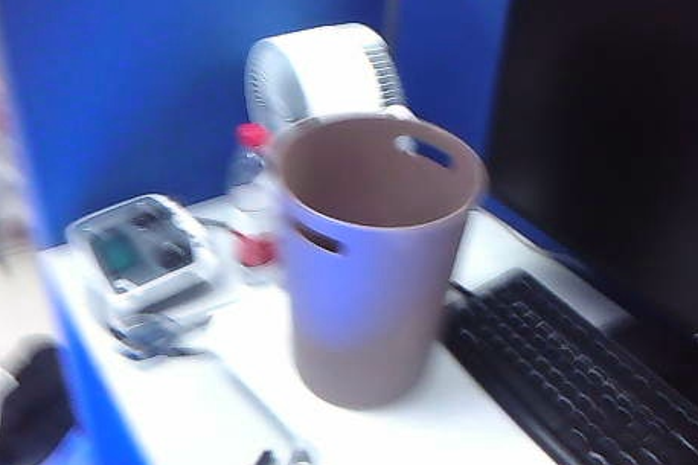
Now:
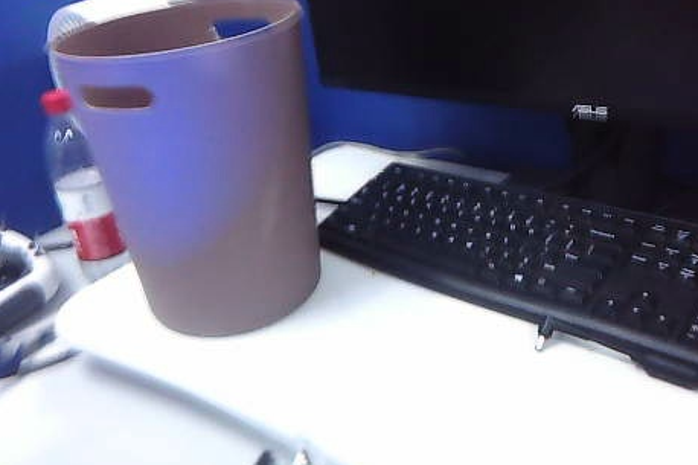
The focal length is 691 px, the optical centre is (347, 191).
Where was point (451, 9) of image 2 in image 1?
[621, 202]
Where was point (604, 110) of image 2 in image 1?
out of view
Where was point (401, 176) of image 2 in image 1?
[523, 291]
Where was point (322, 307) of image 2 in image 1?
[421, 407]
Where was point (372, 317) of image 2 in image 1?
[460, 436]
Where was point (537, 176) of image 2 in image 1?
[648, 328]
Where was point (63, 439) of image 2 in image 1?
[197, 440]
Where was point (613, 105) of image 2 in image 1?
out of view
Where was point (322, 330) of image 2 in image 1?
[417, 431]
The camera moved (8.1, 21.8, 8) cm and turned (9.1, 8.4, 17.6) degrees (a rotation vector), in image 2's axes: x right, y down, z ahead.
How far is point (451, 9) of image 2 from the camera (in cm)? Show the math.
Match in image 1: (621, 202)
Lens distortion: small
Corrected for the turn = (621, 202) rotated by (-9.1, -8.4, -17.6) degrees = (519, 243)
Disparity in y = 243 - 9 = 234 px
Pixels from centre = 243 - 191 = 52 px
Depth = (focal length · move down - pixels from centre · move ahead) / disparity = (691 · 21.8 - 52 · 8) / 234 = (15063.8 - 416) / 234 = 14647.8 / 234 = 62.6 cm
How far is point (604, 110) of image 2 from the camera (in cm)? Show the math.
Match in image 1: out of view, so can't triangulate
Depth by eye ≈ 58.2 cm
